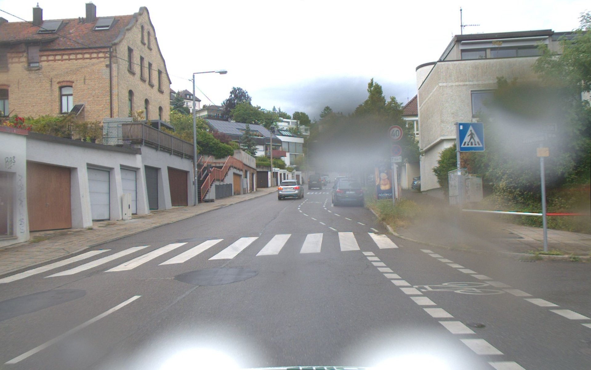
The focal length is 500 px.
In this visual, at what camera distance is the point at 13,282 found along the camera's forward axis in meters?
9.81

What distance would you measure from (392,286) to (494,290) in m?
1.53

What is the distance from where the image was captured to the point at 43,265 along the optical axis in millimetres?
11472

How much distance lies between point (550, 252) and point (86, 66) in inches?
1264

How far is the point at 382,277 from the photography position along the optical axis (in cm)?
884

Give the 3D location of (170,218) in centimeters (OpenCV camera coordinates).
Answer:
(-618, 164, 2359)

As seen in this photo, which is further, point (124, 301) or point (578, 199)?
point (578, 199)

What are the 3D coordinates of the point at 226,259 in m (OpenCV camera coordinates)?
(-1.65, 1.64, 11.09)

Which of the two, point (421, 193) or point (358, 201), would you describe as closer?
point (358, 201)

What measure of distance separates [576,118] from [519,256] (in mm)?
6614

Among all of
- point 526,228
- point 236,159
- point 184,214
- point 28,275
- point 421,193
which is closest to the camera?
point 28,275

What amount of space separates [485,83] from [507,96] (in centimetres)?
572

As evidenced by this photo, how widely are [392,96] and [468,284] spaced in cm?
1575

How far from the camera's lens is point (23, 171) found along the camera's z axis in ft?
50.8

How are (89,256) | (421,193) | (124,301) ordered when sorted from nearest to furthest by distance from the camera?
(124,301)
(89,256)
(421,193)

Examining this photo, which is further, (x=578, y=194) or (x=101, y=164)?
(x=101, y=164)

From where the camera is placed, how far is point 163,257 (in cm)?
1198

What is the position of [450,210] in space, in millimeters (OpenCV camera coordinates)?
(6646, 1216, 22015)

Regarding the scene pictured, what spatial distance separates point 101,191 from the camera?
21535 mm

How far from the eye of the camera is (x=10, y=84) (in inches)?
1370

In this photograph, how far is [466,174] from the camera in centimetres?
2323

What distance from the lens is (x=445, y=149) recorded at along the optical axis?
28.3 meters

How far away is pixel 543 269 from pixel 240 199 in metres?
33.0
